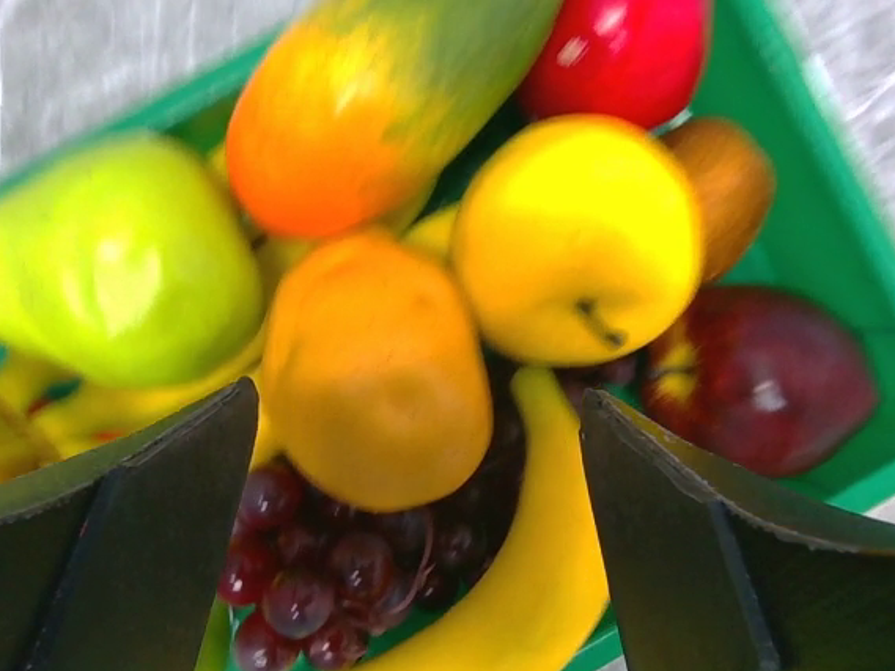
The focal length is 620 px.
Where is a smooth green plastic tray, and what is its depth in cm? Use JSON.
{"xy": [821, 151], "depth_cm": 21.7}
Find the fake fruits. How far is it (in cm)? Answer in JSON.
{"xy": [578, 239], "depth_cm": 17.6}
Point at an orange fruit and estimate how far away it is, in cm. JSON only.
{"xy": [375, 368], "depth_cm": 16.1}
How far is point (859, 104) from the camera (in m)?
0.277
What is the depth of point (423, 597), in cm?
20.8
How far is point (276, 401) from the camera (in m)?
0.171
